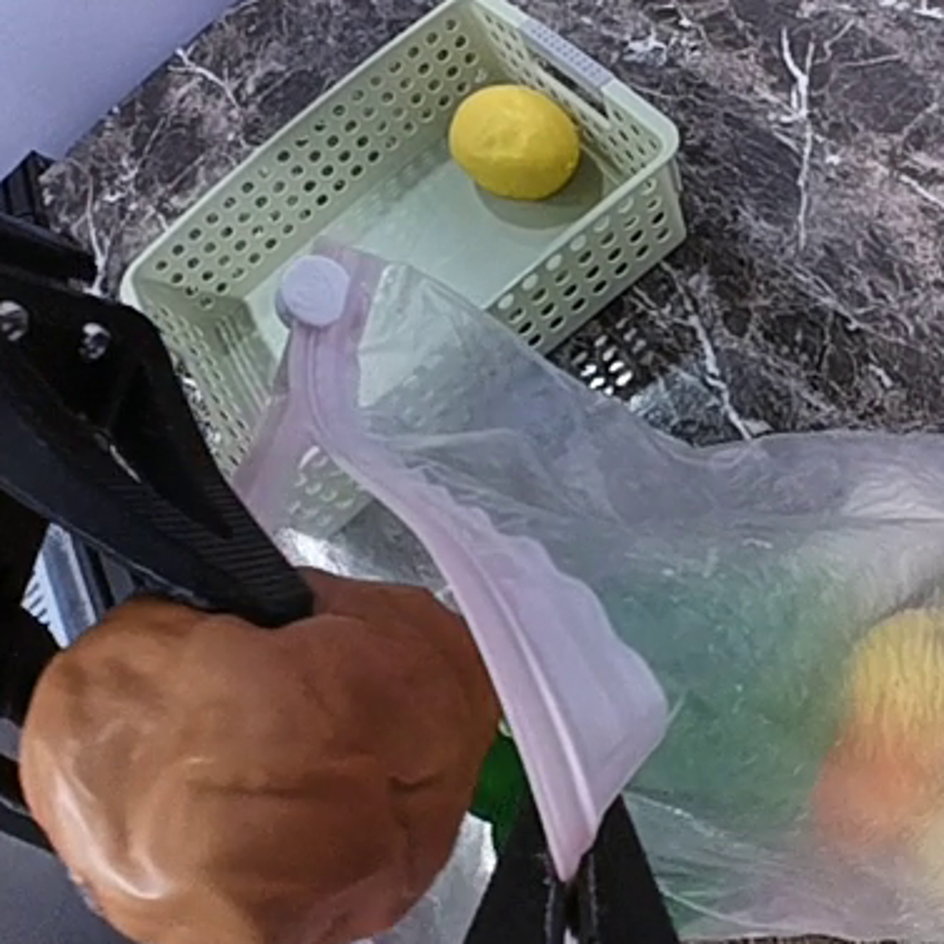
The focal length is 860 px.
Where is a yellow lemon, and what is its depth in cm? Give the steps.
Position in the image: (512, 136)
Opposite edges: (477, 181), (554, 103)
Size in the image = sqrt((554 - 477)^2 + (181 - 103)^2) = 110 px
Real size: about 6.4 cm
Depth = focal length * real size / size in the image = 860 * 6.4 / 110 = 50.0 cm
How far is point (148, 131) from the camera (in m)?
0.68
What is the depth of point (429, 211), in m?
0.53
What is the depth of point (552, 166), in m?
0.48
